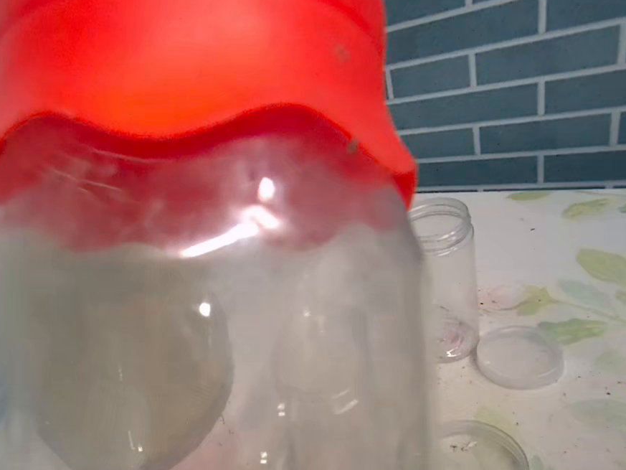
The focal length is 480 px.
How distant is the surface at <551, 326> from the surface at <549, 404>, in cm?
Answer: Around 7.9 centimetres, point to point.
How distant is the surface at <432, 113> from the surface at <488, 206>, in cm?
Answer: Around 13.9 centimetres, point to point.
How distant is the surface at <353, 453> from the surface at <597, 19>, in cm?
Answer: Around 61.6 centimetres, point to point.
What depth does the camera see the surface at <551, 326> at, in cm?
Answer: The depth is 46.5 centimetres.
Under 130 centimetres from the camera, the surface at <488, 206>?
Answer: Yes
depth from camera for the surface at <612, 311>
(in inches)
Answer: It's about 18.4 inches away.
